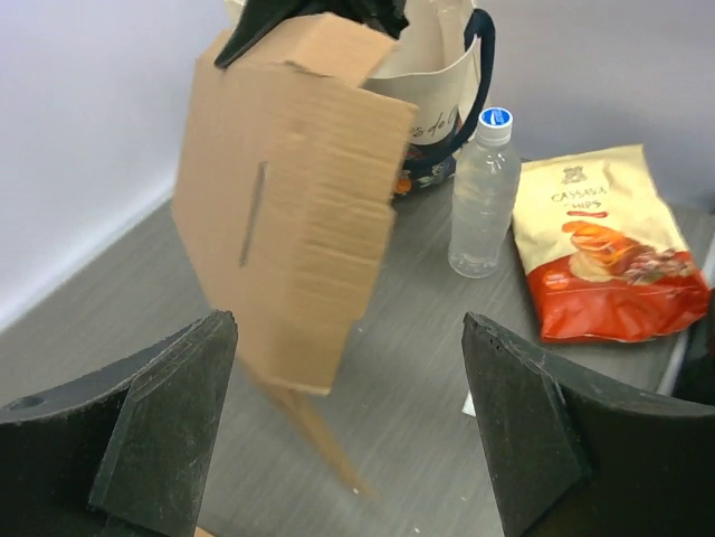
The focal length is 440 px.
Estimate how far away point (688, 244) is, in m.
0.527
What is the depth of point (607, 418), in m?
0.066
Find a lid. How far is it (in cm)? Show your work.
Pixel: (495, 120)
Edge pixels: (494, 107), (494, 145)
Size in pixels = 145 - 107 = 38 px
True size ~ 3.3 cm
Distance = focal length * true size / size in pixels = 440 * 3.3 / 38 = 38.2 cm
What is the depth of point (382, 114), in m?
0.164
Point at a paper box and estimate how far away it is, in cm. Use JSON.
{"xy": [292, 157], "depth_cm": 18.0}
